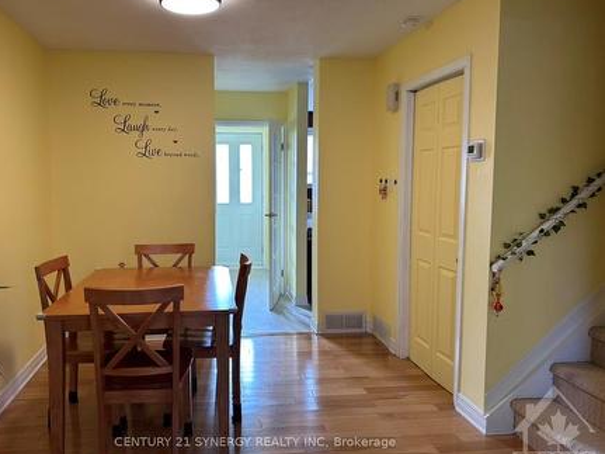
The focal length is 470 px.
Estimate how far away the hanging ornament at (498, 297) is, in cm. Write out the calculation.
Edge pixels: (495, 278), (498, 314)
Physical size ≈ 18.6 cm
Apparent size = √((498 − 495)² + (314 − 278)²) = 36 px
Distance = focal length × physical size / apparent size = 470 × 18.6 / 36 = 242.8 cm
